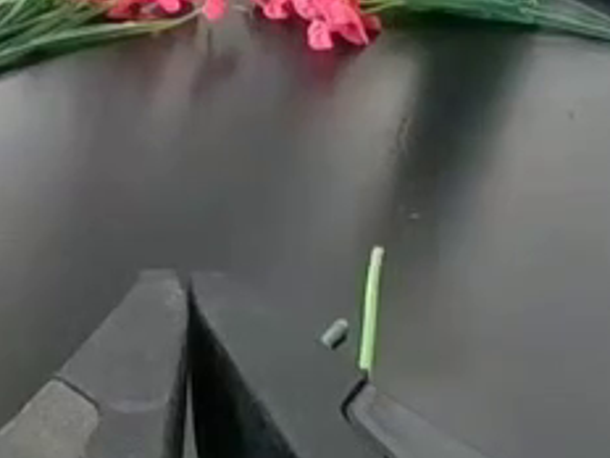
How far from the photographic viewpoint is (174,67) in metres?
0.469

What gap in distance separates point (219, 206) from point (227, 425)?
0.287m

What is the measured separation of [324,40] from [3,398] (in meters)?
0.329

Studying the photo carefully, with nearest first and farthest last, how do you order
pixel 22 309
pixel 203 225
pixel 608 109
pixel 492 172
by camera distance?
pixel 22 309
pixel 203 225
pixel 492 172
pixel 608 109

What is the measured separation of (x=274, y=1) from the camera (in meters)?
0.546

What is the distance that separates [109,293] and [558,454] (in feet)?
0.510

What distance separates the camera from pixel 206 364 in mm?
91

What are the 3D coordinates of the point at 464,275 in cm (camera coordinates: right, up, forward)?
(6.0, -1.8, 36.4)

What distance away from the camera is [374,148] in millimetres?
436

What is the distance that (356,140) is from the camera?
43.8 centimetres

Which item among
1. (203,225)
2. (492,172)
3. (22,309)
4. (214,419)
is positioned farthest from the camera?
(492,172)

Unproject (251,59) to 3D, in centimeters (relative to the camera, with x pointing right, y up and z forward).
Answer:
(-3.2, 9.8, 49.5)

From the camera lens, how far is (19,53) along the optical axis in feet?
1.453

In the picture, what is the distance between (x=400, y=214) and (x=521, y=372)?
94 mm

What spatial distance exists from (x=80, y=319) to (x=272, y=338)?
0.224 m

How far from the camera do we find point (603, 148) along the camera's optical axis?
480 millimetres

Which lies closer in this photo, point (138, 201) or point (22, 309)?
point (22, 309)

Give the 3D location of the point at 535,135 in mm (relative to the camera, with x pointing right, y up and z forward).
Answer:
(116, 50, 478)

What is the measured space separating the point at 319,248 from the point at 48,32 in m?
0.218

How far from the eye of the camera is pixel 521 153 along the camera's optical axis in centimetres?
45.8

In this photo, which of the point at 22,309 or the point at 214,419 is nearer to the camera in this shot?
the point at 214,419

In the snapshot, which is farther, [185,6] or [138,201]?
[185,6]

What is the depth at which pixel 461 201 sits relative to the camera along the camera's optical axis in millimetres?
409
